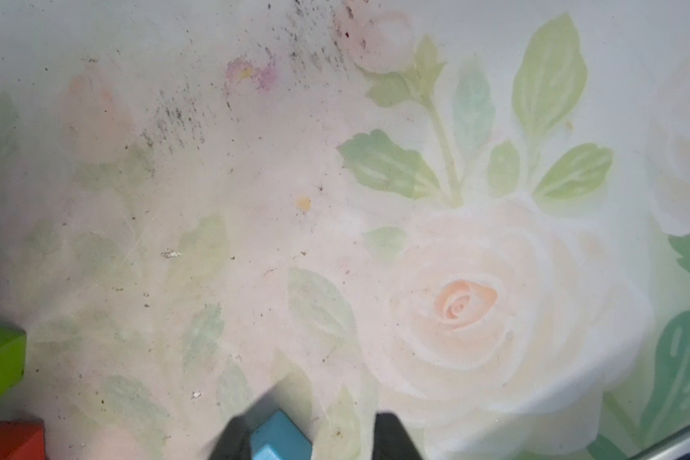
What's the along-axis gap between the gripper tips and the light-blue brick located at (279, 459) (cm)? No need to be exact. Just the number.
7
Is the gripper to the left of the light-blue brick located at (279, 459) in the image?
no
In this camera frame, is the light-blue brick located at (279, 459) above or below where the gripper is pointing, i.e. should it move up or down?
down
